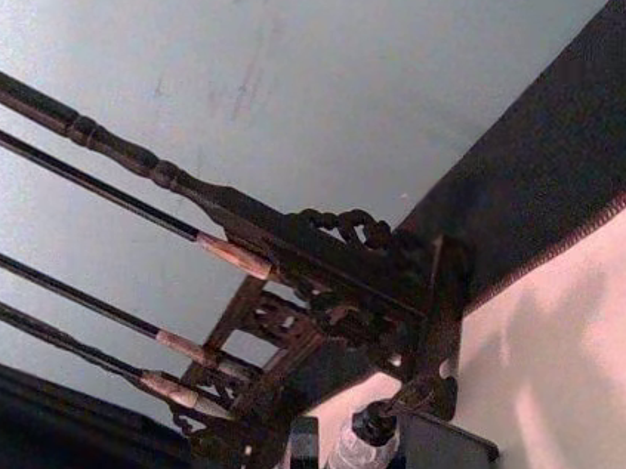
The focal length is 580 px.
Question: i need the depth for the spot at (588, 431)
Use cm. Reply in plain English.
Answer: The camera is separated from the spot at (588, 431) by 18 cm.

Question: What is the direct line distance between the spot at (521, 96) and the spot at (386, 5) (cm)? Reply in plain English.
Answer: In the real scene, the spot at (521, 96) and the spot at (386, 5) are separated by 10 cm, point to point.

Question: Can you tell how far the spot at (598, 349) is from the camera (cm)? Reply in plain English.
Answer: The estimated depth of the spot at (598, 349) from the camera is 19 cm.

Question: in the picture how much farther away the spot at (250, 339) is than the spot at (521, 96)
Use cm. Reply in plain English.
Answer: The camera's distance to the spot at (250, 339) is greater than its distance to the spot at (521, 96) by 38 cm.

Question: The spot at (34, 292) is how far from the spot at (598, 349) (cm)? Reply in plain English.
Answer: Between the spot at (598, 349) and the spot at (34, 292), the distance is 79 cm.

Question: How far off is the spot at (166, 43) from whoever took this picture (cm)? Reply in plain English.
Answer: From where the picture was taken, the spot at (166, 43) is about 42 cm away.

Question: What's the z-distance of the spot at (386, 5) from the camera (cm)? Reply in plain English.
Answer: The depth at the spot at (386, 5) is 35 cm.

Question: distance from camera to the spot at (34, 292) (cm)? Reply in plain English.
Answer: Along the camera's viewing axis, the spot at (34, 292) is 81 cm out.

